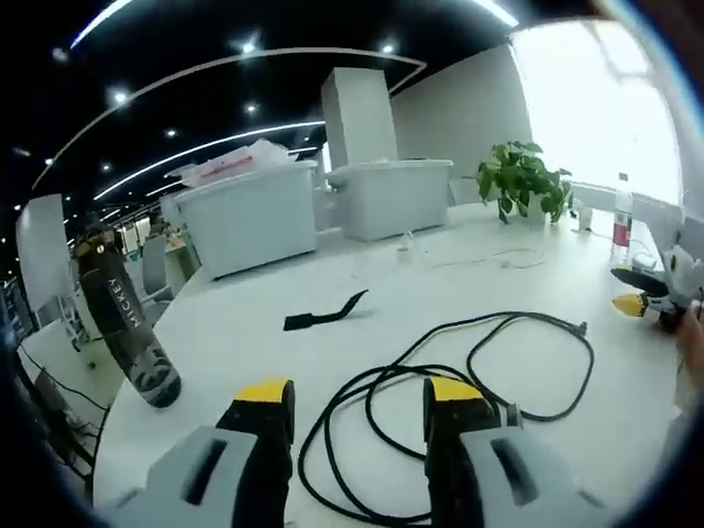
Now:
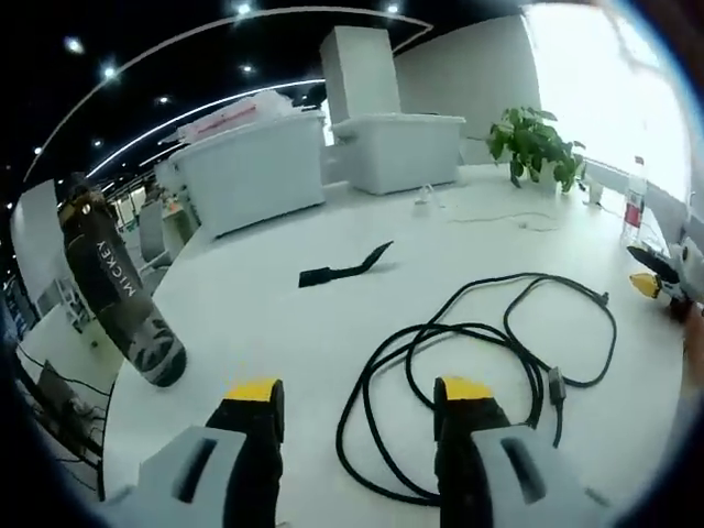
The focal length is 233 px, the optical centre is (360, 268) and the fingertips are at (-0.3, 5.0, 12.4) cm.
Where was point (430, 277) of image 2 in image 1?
[402, 322]
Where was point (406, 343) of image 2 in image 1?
[368, 382]
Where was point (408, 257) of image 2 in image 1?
[385, 304]
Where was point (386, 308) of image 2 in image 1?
[357, 351]
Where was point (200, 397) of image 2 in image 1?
[191, 420]
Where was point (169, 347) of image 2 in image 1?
[166, 374]
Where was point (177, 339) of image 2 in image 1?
[174, 368]
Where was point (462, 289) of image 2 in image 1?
[430, 332]
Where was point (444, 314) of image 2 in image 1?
[409, 356]
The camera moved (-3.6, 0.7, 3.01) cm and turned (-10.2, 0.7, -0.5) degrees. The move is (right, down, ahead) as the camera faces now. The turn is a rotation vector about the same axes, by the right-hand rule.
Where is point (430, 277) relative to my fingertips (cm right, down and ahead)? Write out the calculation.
In image 1: (402, 322)
Lens distortion: small
Corrected for the turn = (402, 322) rotated by (10.2, -0.7, 0.5) degrees = (398, 280)
Disparity in x = 398 − 430 = -32 px
Pixels from centre = 398 − 360 = 38 px
Depth = (focal length × move right − pixels from centre × move ahead) / disparity = (233 × (-3.6) − 38 × 3.01) / (-32) = (-838.8 − 114.38) / (-32) = -953.18 / (-32) = 29.8 cm
Right of the camera ≈ 9.3 cm
Down from the camera ≈ 1.2 cm
Offset = (right, down, depth) − fingertips = (9.3, 1.2, 29.8) − (-0.3, 5.0, 12.4) = (9.6, -3.8, 17.4) cm
Would closing now pinch that exact spot? no
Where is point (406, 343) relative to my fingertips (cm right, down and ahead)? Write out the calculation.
In image 1: (368, 382)
Lens distortion: small
Corrected for the turn = (368, 382) rotated by (10.2, -0.7, 0.5) degrees = (364, 334)
Disparity in x = 364 − 406 = -42 px
Pixels from centre = 364 − 360 = 4 px
Depth = (focal length × move right − pixels from centre × move ahead) / disparity = (233 × (-3.6) − 4 × 3.01) / (-42) = (-838.8 − 12.04) / (-42) = -850.84 / (-42) = 20.3 cm
Right of the camera ≈ 4.3 cm
Down from the camera ≈ 6.9 cm
Offset = (right, down, depth) − fingertips = (4.3, 6.9, 20.3) − (-0.3, 5.0, 12.4) = (4.6, 1.9, 7.9) cm
Would closing now pinch that exact spot? no
